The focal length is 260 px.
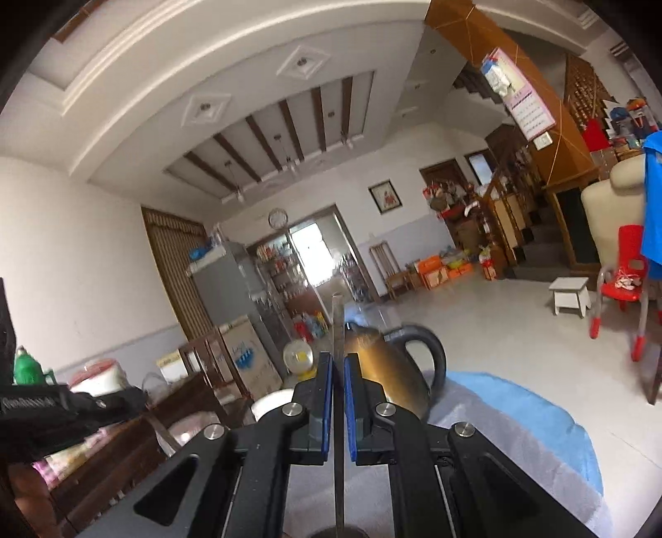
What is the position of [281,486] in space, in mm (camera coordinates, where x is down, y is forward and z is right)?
(52, 53, -14)

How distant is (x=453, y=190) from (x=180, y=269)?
5030mm

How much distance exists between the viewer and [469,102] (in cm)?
329.3

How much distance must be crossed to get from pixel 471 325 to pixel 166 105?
320.1cm

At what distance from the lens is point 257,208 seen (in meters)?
4.526

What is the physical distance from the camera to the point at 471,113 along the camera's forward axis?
358.8 centimetres

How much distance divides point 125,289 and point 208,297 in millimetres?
1220

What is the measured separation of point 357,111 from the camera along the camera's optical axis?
114.15 inches

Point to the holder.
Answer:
(344, 532)

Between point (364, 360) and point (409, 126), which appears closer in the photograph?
point (364, 360)

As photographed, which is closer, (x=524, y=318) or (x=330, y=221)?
(x=524, y=318)

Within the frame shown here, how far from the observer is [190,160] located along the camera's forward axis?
2.246 m

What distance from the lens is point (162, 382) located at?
166.9 centimetres

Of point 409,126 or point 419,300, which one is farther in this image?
point 409,126

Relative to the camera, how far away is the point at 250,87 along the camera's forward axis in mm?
1616

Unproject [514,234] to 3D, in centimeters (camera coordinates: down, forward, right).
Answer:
(-70.7, 247.6, 217.6)

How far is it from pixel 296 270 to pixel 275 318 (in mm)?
1495

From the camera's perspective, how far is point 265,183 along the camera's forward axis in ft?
12.695
